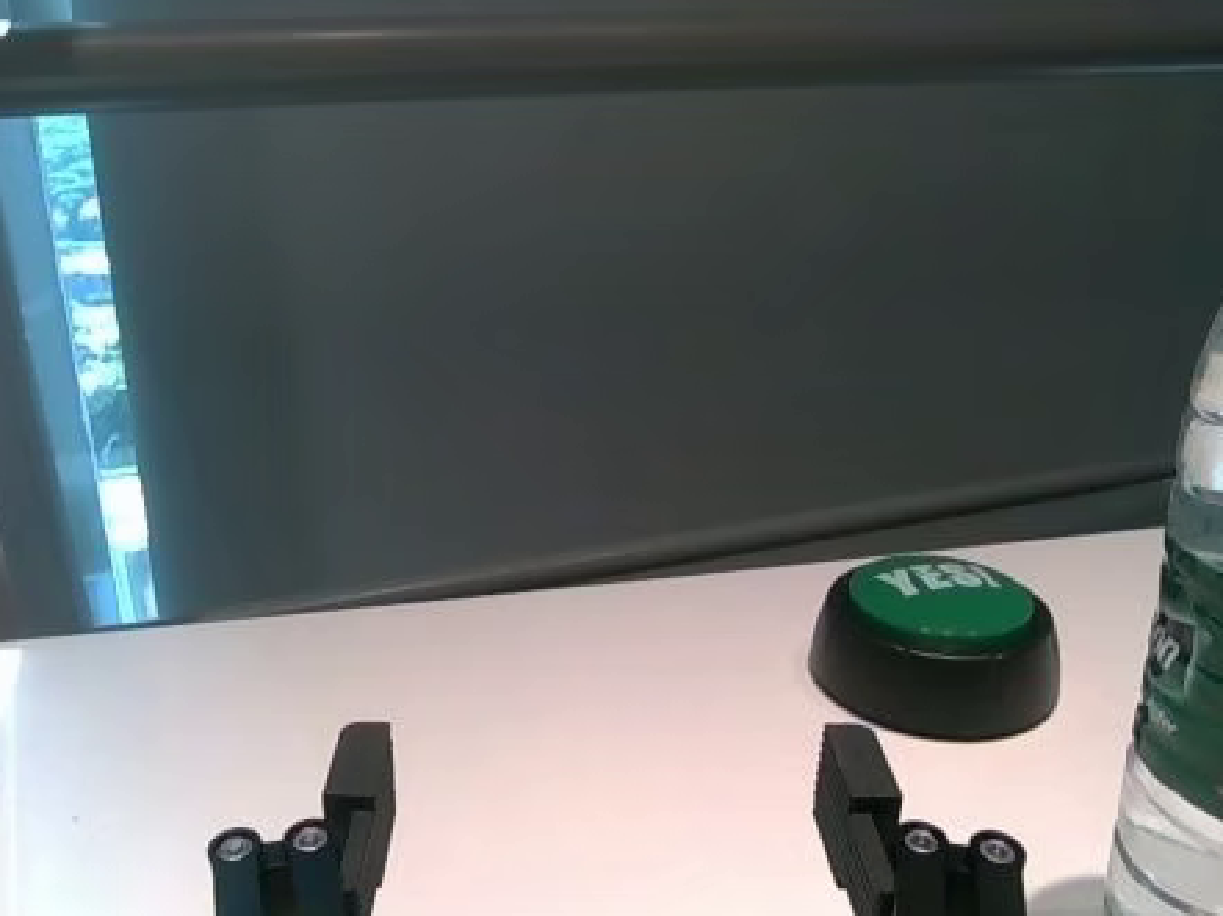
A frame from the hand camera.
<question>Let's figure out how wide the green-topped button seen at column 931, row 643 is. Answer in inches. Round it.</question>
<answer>about 3 in</answer>
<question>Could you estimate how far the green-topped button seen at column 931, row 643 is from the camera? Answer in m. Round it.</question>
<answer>about 0.36 m</answer>
